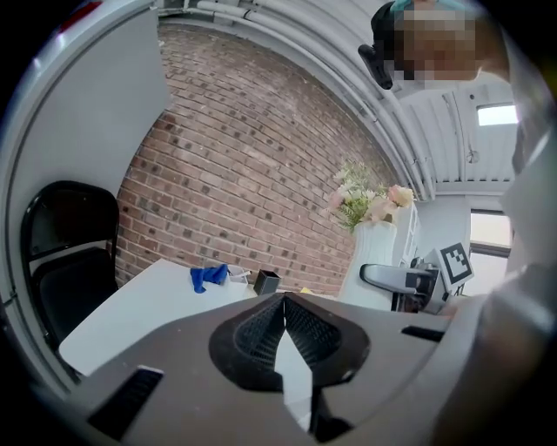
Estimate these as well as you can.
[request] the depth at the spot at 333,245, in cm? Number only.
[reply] 97.7
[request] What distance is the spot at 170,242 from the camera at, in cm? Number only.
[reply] 53.8
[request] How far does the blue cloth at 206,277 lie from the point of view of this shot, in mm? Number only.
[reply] 518
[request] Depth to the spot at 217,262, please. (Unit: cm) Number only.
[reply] 64.1
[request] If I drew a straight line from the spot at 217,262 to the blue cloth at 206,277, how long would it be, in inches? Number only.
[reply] 5.0
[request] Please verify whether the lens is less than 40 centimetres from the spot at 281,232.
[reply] no
